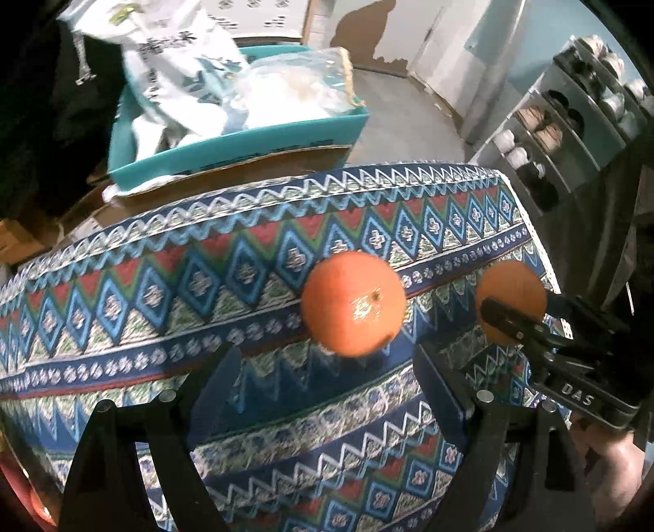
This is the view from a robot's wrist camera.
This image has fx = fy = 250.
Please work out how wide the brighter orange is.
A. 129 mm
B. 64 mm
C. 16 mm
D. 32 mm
B
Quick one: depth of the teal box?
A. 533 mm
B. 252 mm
B
